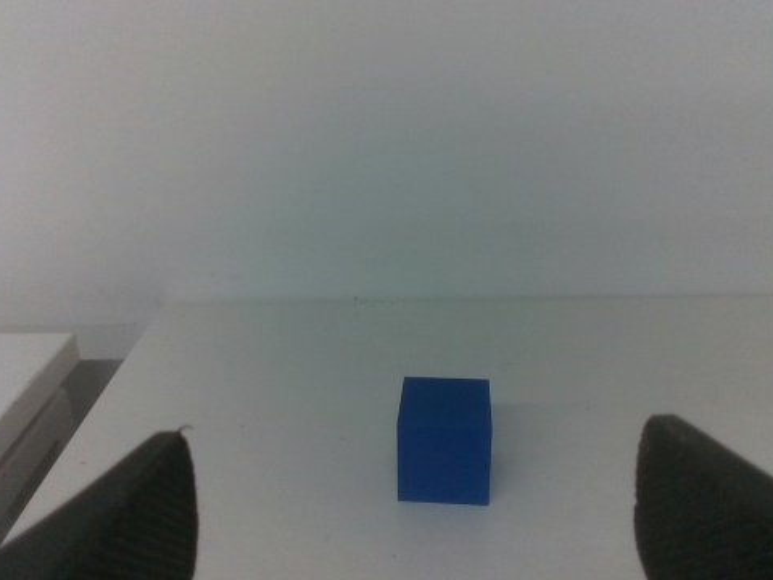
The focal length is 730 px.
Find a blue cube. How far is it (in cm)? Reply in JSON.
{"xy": [443, 439], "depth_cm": 38.3}
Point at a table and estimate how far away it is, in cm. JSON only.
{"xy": [682, 345], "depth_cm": 56.4}
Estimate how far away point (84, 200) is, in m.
0.614
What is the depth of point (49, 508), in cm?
40.7
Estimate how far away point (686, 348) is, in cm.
56.1
